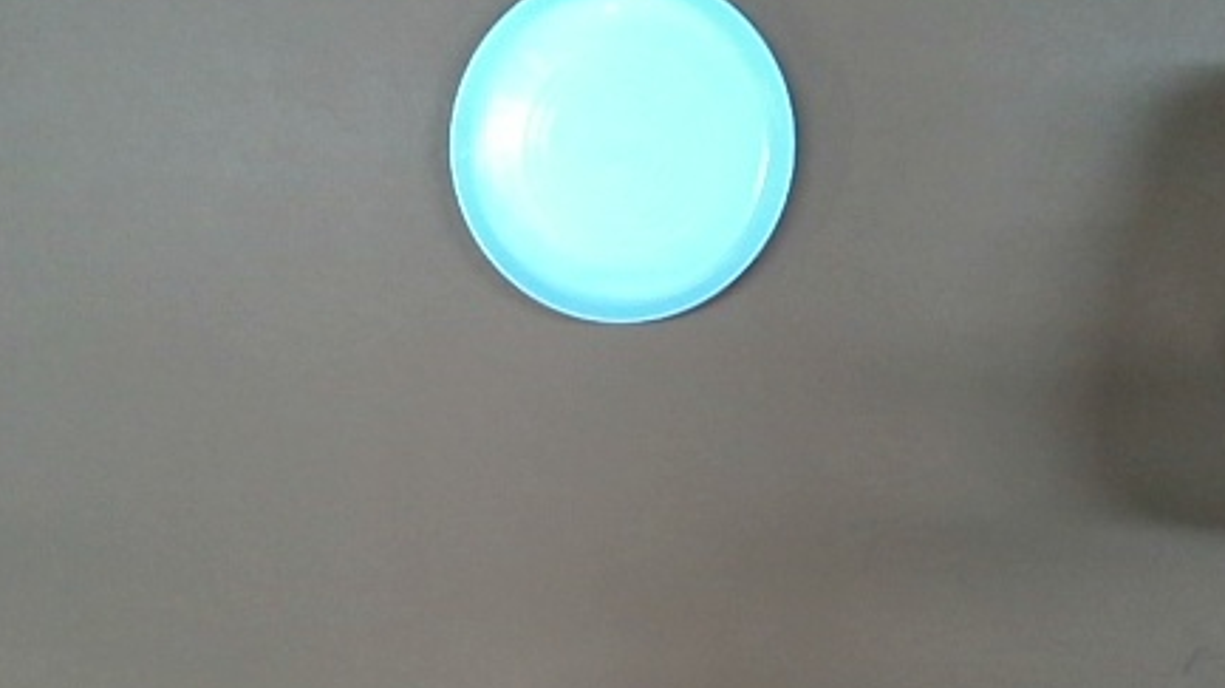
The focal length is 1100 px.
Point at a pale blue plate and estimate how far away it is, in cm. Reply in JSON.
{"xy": [620, 131], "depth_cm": 59.7}
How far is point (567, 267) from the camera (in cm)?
61.4
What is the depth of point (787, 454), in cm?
64.0
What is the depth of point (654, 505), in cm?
65.0
